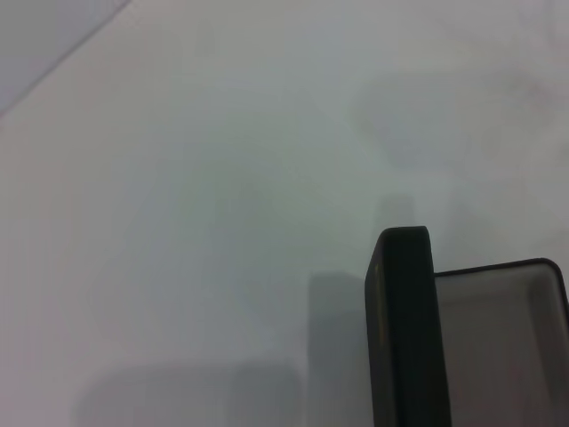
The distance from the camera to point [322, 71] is 32.3 centimetres.
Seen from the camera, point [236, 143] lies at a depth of 31.3 centimetres.
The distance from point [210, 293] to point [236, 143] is 8.8 centimetres.
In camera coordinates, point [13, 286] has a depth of 30.1 centimetres.
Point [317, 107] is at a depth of 31.4 centimetres.
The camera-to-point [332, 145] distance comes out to 30.4 centimetres.
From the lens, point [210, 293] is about 28.2 centimetres away.
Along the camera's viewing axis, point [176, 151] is 31.7 centimetres out.
